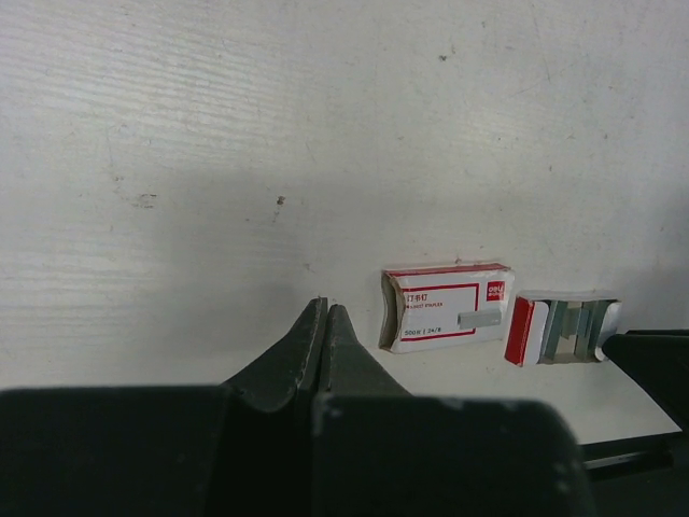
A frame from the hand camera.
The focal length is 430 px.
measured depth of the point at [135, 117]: 15.6 cm
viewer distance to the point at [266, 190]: 17.7 cm
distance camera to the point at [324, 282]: 19.5 cm
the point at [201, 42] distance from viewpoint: 15.7 cm
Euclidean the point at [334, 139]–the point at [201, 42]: 6.2 cm
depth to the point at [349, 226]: 19.3 cm
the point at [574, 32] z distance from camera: 20.8 cm
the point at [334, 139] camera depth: 18.2 cm
